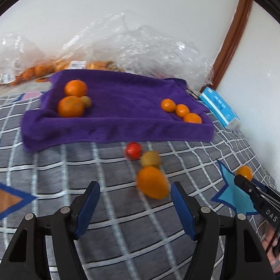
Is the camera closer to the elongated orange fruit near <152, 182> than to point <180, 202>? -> nope
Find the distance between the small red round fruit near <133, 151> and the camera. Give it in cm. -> 16.8 centimeters, roughly.
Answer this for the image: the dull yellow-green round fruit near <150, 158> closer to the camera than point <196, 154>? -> yep
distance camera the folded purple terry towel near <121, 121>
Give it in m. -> That's 0.172 meters.
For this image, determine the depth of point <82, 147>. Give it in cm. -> I'd estimate 16.4 centimeters.
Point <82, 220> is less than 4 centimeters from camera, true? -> nope
